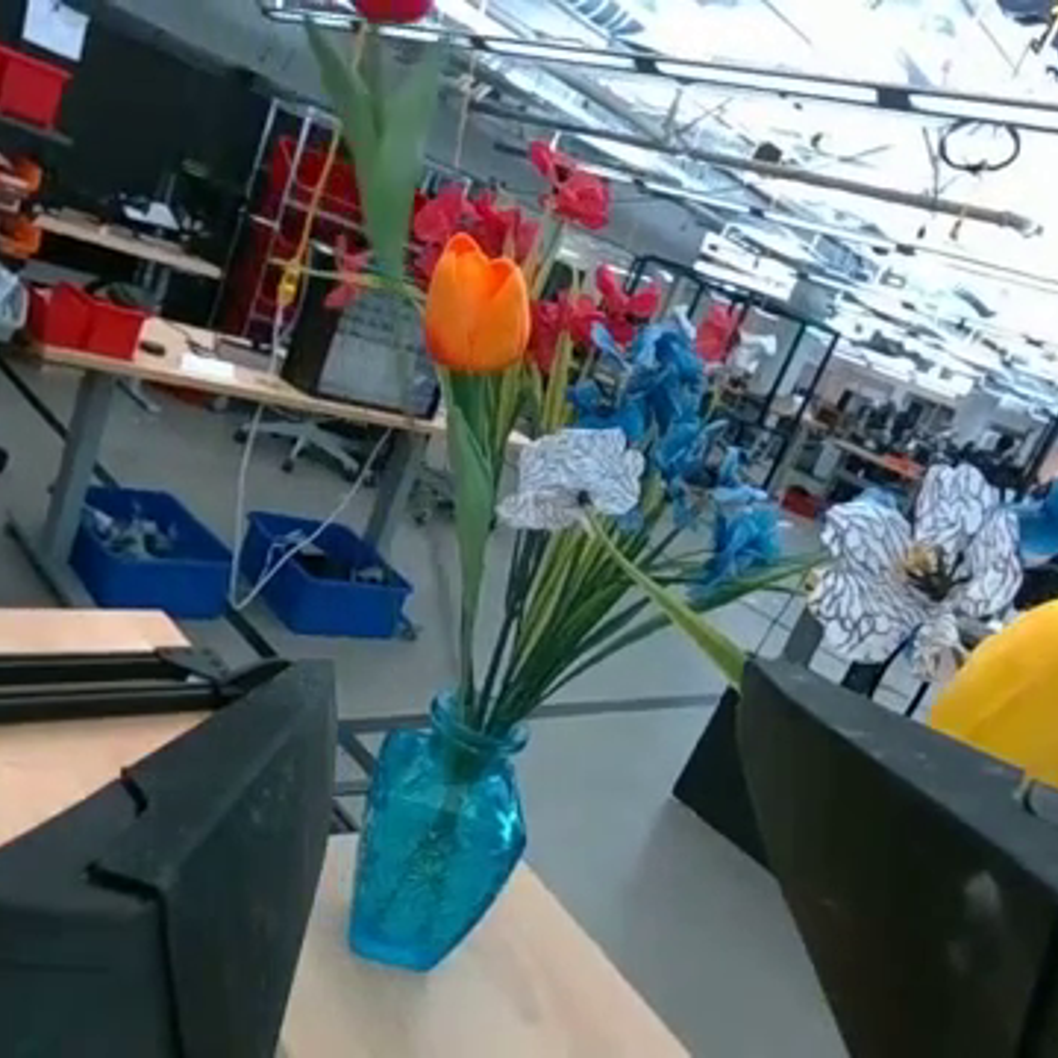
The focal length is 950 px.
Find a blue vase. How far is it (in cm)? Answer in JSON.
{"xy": [442, 836], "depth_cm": 41.7}
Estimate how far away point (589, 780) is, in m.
2.809
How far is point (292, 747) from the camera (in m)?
0.084
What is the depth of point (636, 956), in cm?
212.6
